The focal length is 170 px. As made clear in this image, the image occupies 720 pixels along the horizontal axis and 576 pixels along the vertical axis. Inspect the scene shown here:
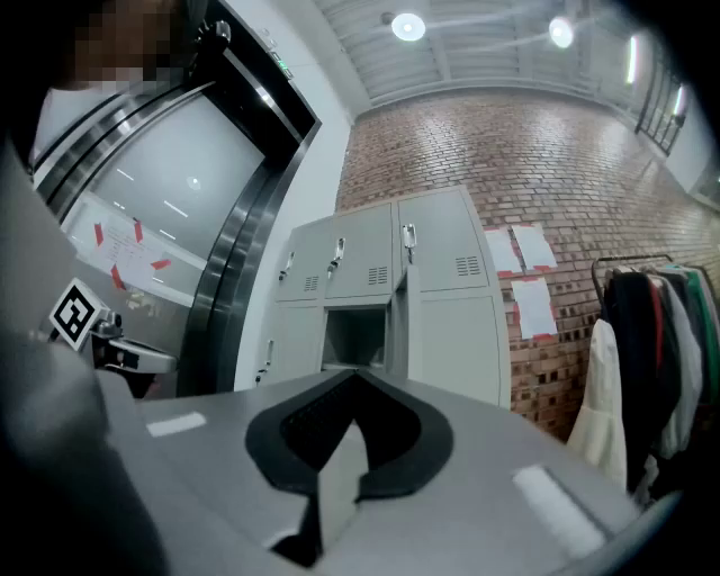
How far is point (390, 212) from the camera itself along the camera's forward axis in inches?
26.22

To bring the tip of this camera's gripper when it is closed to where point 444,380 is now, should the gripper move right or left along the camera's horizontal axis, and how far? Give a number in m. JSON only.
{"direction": "right", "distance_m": 0.225}

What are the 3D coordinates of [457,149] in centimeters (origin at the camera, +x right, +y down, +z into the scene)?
(89.8, -128.4, 120.0)

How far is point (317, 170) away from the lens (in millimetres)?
1289

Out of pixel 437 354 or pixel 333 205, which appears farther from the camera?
pixel 333 205

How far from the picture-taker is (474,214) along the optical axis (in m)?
0.514

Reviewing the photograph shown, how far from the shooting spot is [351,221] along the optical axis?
736 millimetres

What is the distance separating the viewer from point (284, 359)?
0.604 meters

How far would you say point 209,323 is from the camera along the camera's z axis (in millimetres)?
629

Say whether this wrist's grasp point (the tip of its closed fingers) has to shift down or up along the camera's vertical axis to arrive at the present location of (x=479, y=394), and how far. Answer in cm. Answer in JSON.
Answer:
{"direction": "down", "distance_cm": 21.8}

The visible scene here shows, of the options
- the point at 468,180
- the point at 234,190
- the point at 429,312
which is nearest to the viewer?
the point at 429,312

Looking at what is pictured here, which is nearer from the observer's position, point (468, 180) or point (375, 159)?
point (468, 180)

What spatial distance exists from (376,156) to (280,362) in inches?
79.68

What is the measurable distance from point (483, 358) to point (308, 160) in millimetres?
1655

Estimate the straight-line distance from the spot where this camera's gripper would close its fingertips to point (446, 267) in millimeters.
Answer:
486

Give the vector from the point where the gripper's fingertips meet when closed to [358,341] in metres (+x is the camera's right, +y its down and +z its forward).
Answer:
(-0.005, 0.201, 0.657)

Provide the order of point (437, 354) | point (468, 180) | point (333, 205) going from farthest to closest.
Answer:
point (333, 205) > point (468, 180) > point (437, 354)

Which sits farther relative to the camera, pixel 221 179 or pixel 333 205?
pixel 333 205

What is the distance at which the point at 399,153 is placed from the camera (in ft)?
4.766

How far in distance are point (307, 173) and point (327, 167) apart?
41.3 centimetres

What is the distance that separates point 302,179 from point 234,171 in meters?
0.471

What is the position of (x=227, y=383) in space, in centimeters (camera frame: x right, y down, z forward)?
(-51.7, 37.6, 50.7)

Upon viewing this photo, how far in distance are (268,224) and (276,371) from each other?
27.40 inches

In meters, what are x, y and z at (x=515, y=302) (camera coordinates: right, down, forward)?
(0.789, 0.080, 0.688)

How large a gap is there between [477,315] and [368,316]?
469 millimetres

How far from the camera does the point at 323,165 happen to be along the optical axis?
1.381 meters

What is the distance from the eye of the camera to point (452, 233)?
1.718 feet
